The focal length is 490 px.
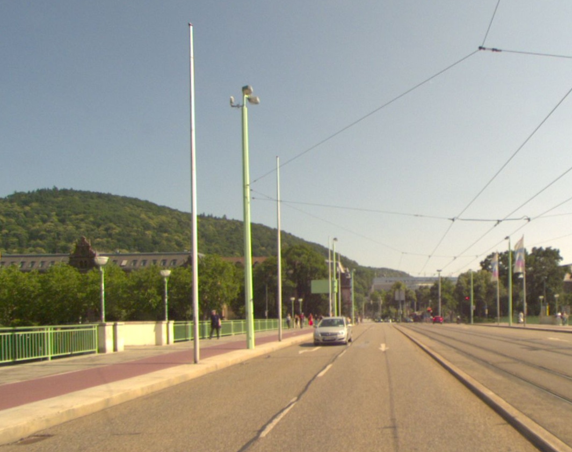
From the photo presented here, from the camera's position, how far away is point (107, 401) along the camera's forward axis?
9.37m

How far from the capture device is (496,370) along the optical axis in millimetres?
11736

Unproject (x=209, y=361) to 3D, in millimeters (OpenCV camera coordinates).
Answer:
(-2413, 4432, 16141)

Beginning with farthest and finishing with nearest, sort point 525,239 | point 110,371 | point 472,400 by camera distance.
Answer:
point 525,239, point 110,371, point 472,400

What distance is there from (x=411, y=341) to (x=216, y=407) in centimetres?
1902

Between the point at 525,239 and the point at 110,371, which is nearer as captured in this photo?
the point at 110,371

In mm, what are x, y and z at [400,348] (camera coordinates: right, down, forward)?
(5187, 5468, 20973)

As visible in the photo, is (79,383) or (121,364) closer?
(79,383)

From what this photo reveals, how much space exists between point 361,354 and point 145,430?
1244cm

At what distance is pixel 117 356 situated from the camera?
1871 cm

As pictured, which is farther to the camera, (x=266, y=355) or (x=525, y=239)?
(x=525, y=239)

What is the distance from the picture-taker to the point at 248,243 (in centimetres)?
2103

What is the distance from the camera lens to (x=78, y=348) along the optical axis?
17485mm

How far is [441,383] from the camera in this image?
34.1ft

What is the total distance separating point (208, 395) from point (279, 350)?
39.8 ft

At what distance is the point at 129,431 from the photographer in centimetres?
751

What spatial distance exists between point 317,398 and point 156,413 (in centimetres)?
293

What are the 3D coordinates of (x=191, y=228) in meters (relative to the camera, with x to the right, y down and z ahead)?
(-2.58, 0.17, 15.21)

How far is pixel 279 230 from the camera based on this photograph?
2722 cm

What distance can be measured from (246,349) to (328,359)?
520 cm

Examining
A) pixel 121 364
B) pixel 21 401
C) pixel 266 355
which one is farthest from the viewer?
pixel 266 355

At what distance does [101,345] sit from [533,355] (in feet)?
50.4

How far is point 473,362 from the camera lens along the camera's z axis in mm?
13564
